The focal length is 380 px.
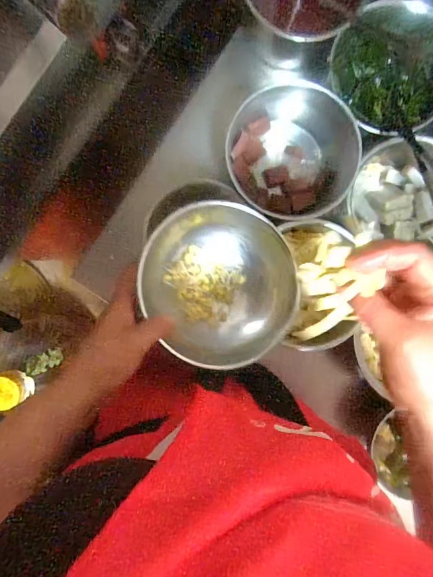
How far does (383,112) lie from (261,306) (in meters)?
0.29

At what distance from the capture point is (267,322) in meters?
0.40

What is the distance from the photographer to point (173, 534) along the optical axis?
0.17 m

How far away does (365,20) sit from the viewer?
1.461 feet

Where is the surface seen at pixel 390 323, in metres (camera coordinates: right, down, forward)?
(0.114, 0.023, 0.251)

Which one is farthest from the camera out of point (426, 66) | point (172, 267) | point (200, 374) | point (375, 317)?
point (426, 66)

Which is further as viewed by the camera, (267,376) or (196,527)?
(267,376)

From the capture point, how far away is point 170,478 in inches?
7.81

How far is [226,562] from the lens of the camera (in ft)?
0.54

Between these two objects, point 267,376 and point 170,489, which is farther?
point 267,376

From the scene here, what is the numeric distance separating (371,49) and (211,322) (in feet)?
1.24

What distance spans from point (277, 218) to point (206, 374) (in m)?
0.20

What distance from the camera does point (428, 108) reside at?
46.7 cm

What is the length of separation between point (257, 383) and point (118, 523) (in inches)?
8.37

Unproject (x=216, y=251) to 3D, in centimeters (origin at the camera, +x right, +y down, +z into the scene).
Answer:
(0.0, -4.4, 44.9)

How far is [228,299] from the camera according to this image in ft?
1.41

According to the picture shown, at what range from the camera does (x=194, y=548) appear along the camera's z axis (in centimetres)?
16.9

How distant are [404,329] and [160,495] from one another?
7.07 inches

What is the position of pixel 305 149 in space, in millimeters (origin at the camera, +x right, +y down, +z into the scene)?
(124, -193, 532)

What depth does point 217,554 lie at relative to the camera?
16.8cm

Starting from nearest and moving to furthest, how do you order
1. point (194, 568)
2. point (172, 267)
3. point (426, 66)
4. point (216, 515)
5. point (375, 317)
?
point (194, 568)
point (216, 515)
point (375, 317)
point (172, 267)
point (426, 66)

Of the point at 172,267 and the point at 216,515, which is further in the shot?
the point at 172,267

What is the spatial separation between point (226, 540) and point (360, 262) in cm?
18.1
